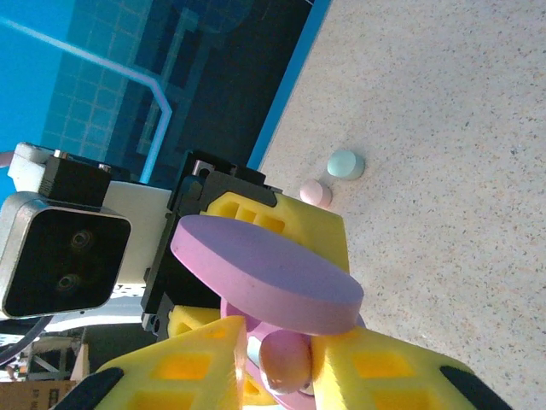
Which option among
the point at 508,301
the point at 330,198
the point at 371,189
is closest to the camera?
the point at 508,301

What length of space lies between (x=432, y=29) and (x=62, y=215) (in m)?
0.500

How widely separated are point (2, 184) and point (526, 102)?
31.98 inches

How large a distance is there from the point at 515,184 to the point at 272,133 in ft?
1.663

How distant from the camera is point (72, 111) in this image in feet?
2.024

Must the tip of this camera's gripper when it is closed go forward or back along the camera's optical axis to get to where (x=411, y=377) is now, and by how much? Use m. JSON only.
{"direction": "back", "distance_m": 0.032}

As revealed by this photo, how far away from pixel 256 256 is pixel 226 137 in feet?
2.340

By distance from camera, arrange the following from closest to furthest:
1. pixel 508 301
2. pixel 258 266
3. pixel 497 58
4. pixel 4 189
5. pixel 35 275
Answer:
pixel 258 266 → pixel 35 275 → pixel 508 301 → pixel 497 58 → pixel 4 189

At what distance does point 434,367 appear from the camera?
0.062m

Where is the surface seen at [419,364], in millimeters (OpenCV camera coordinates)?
(28, 30, 64)

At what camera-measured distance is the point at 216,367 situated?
0.063 metres

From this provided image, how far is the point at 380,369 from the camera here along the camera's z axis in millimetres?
69

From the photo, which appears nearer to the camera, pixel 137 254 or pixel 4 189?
pixel 137 254

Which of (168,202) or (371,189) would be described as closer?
(168,202)

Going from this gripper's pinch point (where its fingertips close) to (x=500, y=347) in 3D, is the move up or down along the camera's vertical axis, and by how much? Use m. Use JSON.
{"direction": "down", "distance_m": 0.094}

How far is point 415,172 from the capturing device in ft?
1.381

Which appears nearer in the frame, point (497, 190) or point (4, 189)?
point (497, 190)

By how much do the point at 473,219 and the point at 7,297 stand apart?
0.385 meters

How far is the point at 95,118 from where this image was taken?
0.638 m

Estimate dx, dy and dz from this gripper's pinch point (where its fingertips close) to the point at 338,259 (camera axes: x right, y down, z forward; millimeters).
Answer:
(21, -17, 26)

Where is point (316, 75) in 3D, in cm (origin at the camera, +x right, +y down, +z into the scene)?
(8.1, -25.7, 64.6)

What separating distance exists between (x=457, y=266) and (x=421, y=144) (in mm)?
158

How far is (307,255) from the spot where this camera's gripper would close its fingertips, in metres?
0.023

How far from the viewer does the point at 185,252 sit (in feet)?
0.297

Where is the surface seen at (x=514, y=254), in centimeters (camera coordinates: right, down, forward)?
(22.8, 4.3, 31.3)

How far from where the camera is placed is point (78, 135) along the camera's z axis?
2.088ft

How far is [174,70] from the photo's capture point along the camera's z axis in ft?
2.186
